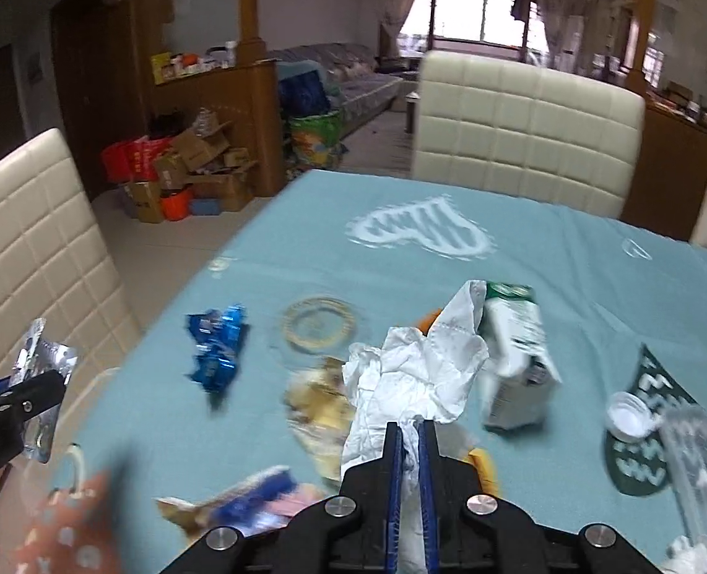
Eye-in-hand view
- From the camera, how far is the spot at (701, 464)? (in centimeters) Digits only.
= 17.4
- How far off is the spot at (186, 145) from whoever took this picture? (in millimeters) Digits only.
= 1999
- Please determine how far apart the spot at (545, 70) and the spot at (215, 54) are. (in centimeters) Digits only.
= 232.0
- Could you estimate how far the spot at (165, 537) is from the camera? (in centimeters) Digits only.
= 18.1
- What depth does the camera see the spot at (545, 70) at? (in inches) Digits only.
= 20.3
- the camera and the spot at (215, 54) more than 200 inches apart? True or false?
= False.
